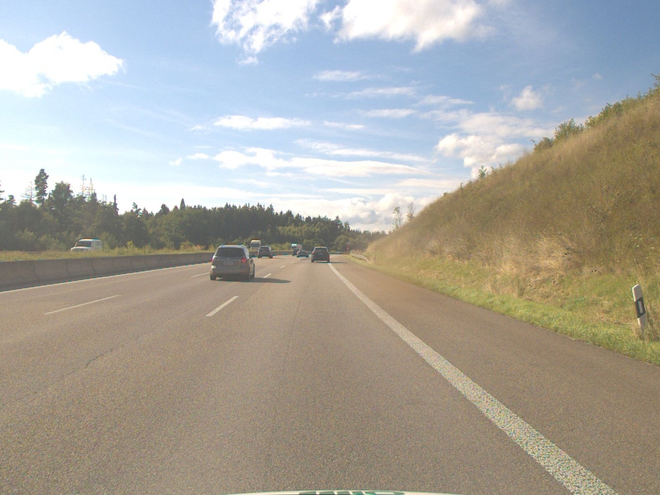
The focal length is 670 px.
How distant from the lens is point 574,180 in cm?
3654

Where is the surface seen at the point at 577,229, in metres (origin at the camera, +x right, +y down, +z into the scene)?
(8.03, -0.57, 21.77)

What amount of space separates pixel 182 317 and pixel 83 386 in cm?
718

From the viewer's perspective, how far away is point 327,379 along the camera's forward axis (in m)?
7.78

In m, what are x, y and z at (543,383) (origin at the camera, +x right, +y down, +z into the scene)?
(2.46, 1.49, 7.73)

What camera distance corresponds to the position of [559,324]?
42.5ft

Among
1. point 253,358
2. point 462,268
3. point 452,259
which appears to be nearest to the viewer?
point 253,358

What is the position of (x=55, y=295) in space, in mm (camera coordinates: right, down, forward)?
(-8121, 1367, 19570)

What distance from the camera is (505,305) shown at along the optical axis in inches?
660

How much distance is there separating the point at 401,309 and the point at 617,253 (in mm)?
7387

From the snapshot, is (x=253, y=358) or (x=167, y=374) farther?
(x=253, y=358)

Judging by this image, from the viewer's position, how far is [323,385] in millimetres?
7365

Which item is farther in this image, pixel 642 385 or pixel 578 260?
pixel 578 260

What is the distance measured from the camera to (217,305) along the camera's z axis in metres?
17.3

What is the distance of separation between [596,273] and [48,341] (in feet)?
51.3

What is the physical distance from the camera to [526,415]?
6.28 m

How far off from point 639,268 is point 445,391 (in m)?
12.7

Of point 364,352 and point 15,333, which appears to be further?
point 15,333

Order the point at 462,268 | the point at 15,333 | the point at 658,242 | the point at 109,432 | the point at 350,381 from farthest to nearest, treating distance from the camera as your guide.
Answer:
the point at 462,268 → the point at 658,242 → the point at 15,333 → the point at 350,381 → the point at 109,432

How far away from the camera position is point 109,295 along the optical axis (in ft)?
66.4

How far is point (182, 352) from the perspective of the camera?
970 cm

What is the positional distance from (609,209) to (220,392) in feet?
65.1

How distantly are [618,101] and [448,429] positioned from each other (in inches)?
2318
